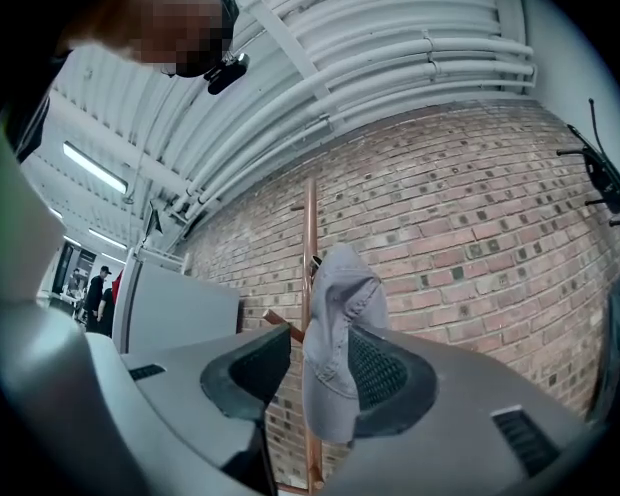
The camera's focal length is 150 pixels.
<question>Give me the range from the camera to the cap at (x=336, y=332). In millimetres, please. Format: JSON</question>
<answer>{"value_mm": 147}</answer>
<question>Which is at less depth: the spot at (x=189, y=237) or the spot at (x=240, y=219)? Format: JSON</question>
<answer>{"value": "spot at (x=240, y=219)"}</answer>
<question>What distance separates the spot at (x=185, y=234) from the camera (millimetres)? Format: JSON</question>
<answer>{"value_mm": 2239}</answer>
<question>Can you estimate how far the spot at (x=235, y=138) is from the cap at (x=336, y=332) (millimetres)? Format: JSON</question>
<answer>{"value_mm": 1340}</answer>
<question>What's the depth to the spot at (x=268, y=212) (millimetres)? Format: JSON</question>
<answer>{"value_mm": 1033}</answer>
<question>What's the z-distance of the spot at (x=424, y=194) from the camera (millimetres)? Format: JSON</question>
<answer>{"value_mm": 503}</answer>
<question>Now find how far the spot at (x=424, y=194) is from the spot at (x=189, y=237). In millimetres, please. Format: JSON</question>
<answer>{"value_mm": 3064}</answer>
